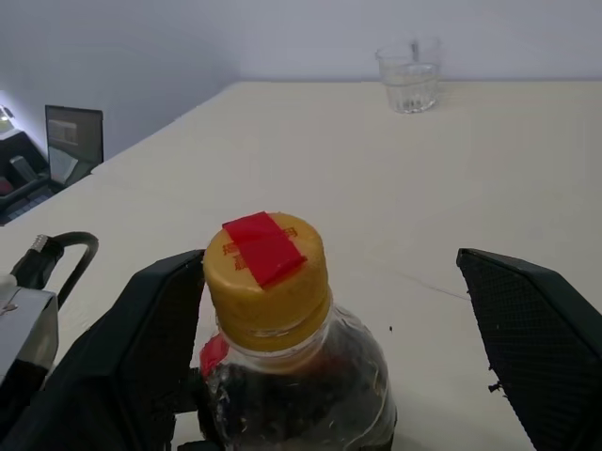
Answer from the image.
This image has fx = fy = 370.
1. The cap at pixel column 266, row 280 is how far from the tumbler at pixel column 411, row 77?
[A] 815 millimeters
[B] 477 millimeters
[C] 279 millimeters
B
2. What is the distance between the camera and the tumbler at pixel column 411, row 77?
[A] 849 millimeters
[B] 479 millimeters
B
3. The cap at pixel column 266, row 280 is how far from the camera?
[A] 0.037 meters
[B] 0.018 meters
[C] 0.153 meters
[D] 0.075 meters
D
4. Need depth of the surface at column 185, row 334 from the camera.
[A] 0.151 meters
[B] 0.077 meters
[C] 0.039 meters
B
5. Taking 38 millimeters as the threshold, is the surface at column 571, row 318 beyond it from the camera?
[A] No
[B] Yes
B
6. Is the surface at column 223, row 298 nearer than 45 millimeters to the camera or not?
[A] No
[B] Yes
A
